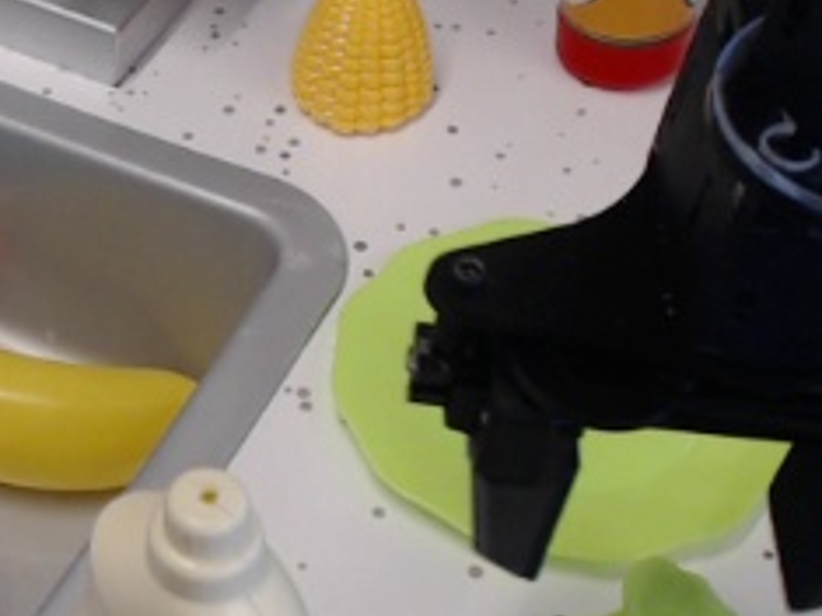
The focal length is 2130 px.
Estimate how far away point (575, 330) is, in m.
0.32
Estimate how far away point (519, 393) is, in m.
0.33
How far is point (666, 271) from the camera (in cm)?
32.8
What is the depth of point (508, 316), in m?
0.32
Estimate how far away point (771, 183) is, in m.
0.28
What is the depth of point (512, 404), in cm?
32.9
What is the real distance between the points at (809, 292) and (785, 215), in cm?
1.8
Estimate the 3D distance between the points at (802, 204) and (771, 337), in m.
0.04
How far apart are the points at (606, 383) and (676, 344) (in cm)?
2.0
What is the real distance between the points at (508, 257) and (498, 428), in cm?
2.7
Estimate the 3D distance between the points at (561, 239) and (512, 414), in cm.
2.8
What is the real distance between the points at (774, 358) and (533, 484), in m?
0.04
